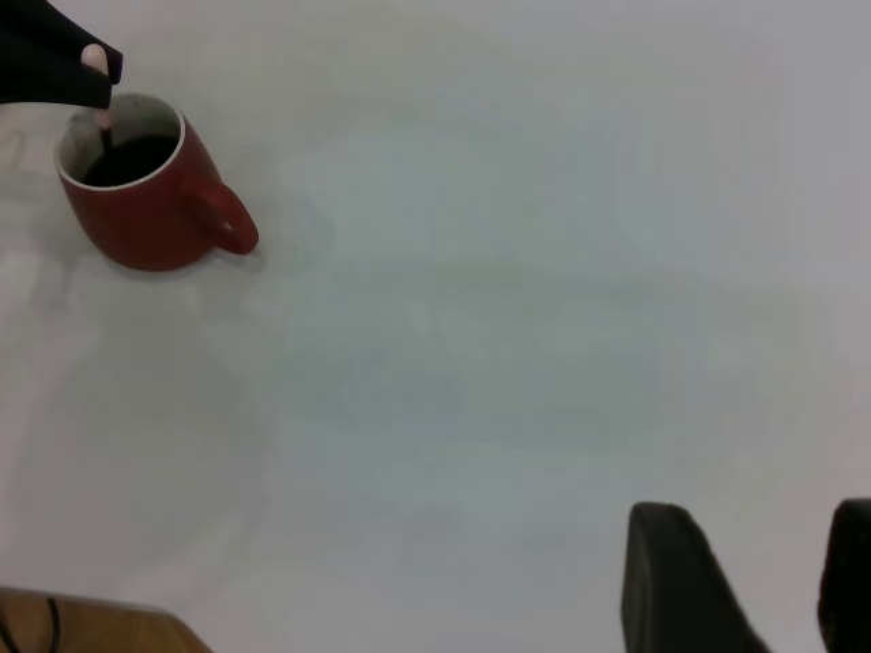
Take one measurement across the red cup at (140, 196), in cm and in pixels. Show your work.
Real size ≈ 10.0 cm
Endpoints: (86, 232), (207, 153)
Size in the image = √((207 − 86)² + (232 − 153)²) = 145 px
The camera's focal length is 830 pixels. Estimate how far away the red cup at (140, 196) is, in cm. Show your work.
Depth = focal length × real size ÷ size in the image = 830 × 10.0 ÷ 145 = 57.2 cm
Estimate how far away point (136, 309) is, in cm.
56.8
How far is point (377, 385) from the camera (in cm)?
53.3
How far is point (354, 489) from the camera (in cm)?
49.9
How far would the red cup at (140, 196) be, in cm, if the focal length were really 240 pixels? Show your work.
Depth = focal length × real size ÷ size in the image = 240 × 10.0 ÷ 145 = 16.6 cm
